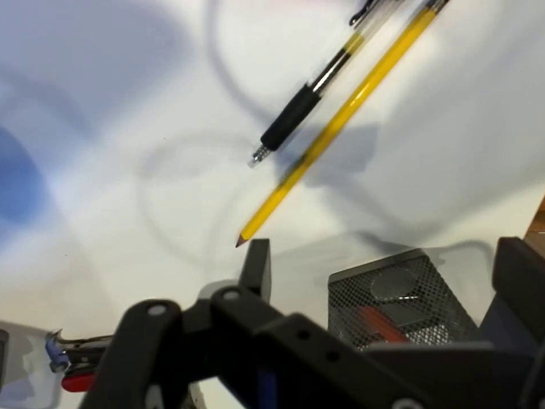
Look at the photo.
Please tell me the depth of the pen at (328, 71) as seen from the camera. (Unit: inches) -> 8.1 in
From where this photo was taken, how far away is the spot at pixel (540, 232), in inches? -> 42.5 in
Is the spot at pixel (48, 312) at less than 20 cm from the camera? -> No
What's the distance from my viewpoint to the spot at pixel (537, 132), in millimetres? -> 227 mm
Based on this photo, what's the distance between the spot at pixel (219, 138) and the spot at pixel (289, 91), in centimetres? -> 4.6 cm
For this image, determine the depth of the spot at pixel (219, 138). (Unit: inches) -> 9.1 in
